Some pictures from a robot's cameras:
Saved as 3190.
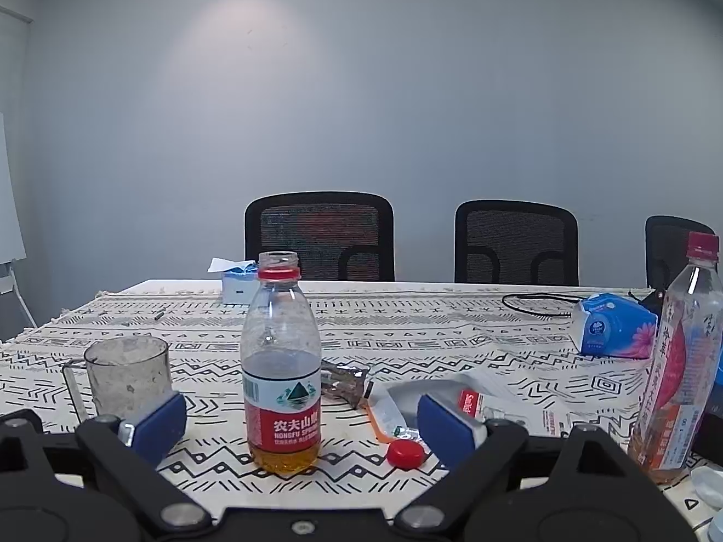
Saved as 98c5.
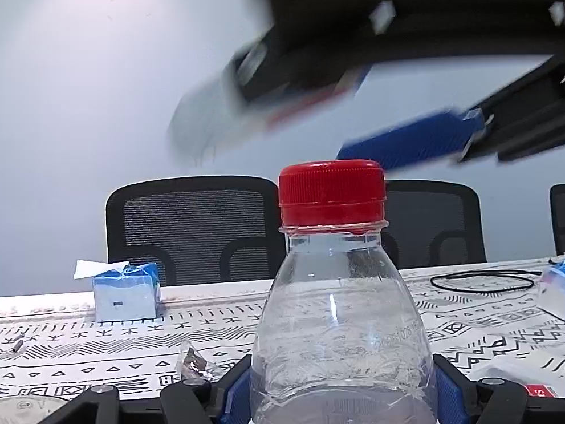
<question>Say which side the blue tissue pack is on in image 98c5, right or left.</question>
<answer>Left.</answer>
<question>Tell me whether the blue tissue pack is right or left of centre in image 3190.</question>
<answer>Right.</answer>
